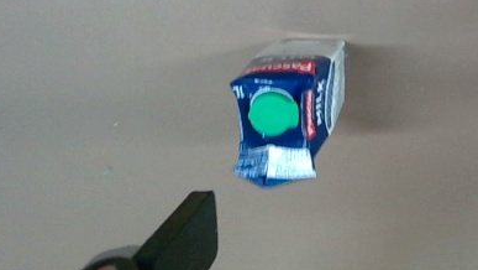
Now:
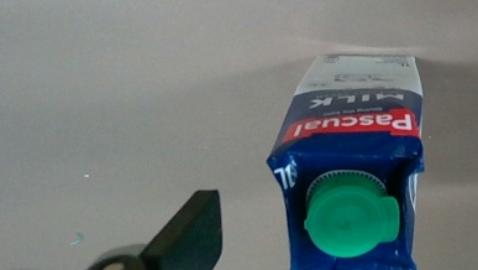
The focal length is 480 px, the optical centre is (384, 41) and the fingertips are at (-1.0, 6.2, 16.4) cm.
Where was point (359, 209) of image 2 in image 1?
[277, 108]
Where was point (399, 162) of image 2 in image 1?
[300, 86]
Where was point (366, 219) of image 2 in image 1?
[280, 114]
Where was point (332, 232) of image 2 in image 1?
[262, 120]
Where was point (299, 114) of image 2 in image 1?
[252, 65]
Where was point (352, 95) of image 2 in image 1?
[285, 57]
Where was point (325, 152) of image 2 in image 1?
[262, 81]
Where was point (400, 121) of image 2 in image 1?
[305, 67]
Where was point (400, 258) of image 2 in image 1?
[299, 134]
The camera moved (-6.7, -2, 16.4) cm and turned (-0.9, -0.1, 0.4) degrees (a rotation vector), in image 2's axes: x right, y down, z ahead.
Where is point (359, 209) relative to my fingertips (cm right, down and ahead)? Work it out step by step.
Match in image 1: (277, 108)
Lens distortion: small
With the camera's turn undone = (277, 108) rotated by (0.9, 0.1, -0.4) degrees = (279, 101)
Parallax in y = 101 - 209 = -108 px
Pixels from centre = 101 - 41 = 60 px
Depth = (focal length * move down - pixels from centre * move ahead) / parallax = (480 * (-2) - 60 * 16.4) / (-108) = (-960 - 984) / (-108) = -1944 / (-108) = 18.0 cm
Right of the camera = (x - centre x) * depth / focal length = (359 - 384) * 18.0 / 480 = -0.9 cm
Down from the camera = (y - centre y) * depth / focal length = (209 - 41) * 18.0 / 480 = 6.3 cm
Offset = (right, down, depth) - fingertips = (-0.9, 6.3, 18.0) - (-1.0, 6.2, 16.4) = (0.1, 0.1, 1.6) cm
Between the fingers? no
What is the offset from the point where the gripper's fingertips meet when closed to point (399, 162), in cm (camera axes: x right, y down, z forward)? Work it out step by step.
Match in image 1: (300, 86)
Lens distortion: small
With the camera's turn undone = (300, 86) rotated by (0.9, 0.1, -0.4) degrees = (301, 79)
Parallax in x = 301 - 399 = -98 px
Pixels from centre = 301 - 384 = -83 px
Depth = (focal length * move right - pixels from centre * move ahead) / parallax = (480 * (-6.7) - (-83) * 16.4) / (-98) = (-3216 - (-1361.2)) / (-98) = -1854.8 / (-98) = 18.9 cm
Right of the camera = (x - centre x) * depth / focal length = (399 - 384) * 18.9 / 480 = 0.6 cm
Down from the camera = (y - centre y) * depth / focal length = (162 - 41) * 18.9 / 480 = 4.8 cm
Offset = (right, down, depth) - fingertips = (0.6, 4.8, 18.9) - (-1.0, 6.2, 16.4) = (1.6, -1.4, 2.5) cm
Between the fingers? no
